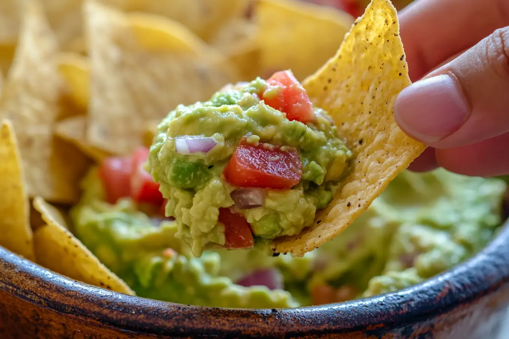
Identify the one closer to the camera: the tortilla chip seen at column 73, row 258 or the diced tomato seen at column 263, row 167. the diced tomato
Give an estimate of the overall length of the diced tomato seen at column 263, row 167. 1.8 cm
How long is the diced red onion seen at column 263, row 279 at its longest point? 1.5 cm
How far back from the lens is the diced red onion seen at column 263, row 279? 24.3 cm
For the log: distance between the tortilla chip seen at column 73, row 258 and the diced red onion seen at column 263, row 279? 6.6 cm
